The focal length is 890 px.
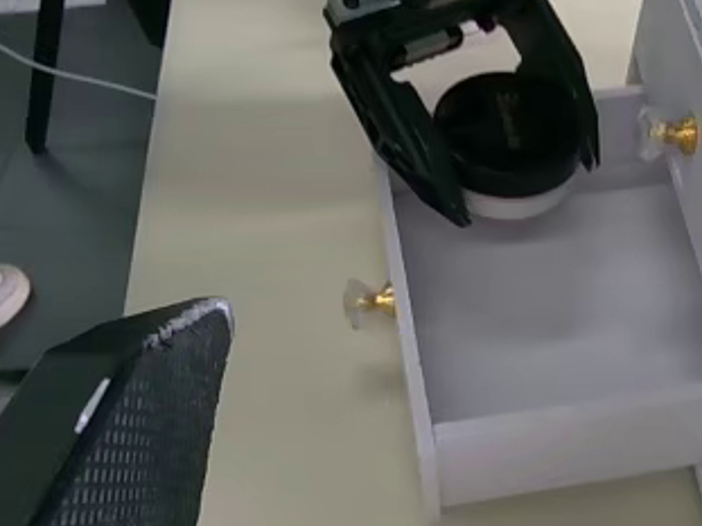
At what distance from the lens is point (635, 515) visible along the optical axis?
0.965 ft

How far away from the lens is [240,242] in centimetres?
37.9

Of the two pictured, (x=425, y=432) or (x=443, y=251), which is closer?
(x=425, y=432)

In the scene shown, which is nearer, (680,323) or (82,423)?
(82,423)

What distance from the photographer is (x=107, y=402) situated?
73mm

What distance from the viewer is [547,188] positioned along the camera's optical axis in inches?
12.06

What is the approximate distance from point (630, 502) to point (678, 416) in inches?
1.68

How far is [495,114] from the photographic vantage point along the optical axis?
12.36 inches

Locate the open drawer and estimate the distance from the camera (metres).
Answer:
(551, 364), 0.331 metres

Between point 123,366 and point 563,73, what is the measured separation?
10.36 inches

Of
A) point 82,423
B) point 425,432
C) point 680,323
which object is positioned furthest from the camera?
point 680,323

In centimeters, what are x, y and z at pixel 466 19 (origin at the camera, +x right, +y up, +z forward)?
(4.1, 8.6, 30.9)

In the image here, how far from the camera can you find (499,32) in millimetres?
454

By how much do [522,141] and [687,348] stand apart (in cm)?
10.3

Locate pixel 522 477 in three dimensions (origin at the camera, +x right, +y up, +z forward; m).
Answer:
(0.057, -0.071, 0.290)

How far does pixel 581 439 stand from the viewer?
0.275m

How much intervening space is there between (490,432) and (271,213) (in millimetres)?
162

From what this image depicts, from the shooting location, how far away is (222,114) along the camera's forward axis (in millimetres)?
431
